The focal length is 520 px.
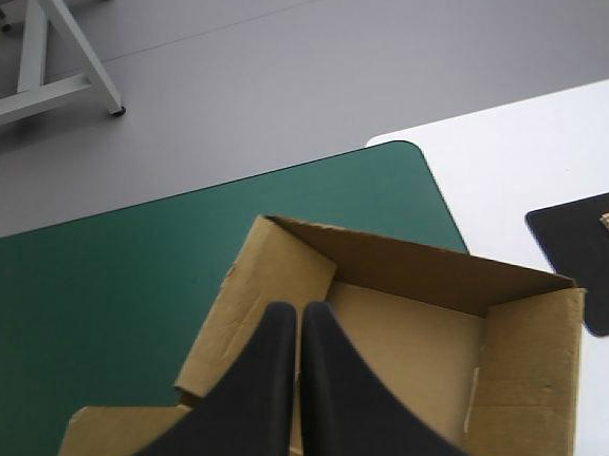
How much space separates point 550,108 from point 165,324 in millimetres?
562

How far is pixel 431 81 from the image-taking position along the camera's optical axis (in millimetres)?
1269

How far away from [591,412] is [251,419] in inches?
20.46

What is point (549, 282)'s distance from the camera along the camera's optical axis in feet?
1.48

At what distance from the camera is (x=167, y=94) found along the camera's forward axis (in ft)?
4.75

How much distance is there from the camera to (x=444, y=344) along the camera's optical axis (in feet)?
1.74

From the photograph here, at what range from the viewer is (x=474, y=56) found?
1.30m

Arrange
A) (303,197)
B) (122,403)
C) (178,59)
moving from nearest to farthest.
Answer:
1. (122,403)
2. (303,197)
3. (178,59)

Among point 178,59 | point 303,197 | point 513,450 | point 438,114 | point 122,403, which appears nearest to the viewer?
point 513,450

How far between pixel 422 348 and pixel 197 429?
486 millimetres

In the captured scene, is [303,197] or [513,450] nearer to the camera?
[513,450]

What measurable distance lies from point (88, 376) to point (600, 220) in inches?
23.09

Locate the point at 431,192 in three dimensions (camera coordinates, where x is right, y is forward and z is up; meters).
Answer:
(0.154, 0.637, 0.043)

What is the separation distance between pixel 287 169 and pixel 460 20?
949 millimetres

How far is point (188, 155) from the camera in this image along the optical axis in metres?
1.28

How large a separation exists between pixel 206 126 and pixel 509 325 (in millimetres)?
1011

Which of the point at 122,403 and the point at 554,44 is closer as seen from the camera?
the point at 122,403

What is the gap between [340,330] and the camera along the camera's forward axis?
0.341 feet

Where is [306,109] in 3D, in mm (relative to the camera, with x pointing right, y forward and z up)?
(4, 1301, 299)

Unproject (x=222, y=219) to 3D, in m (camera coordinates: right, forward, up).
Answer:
(-0.106, 0.671, 0.012)

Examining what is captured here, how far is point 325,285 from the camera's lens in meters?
0.54

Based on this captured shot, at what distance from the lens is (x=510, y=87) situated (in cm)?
121.0

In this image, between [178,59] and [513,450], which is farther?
[178,59]
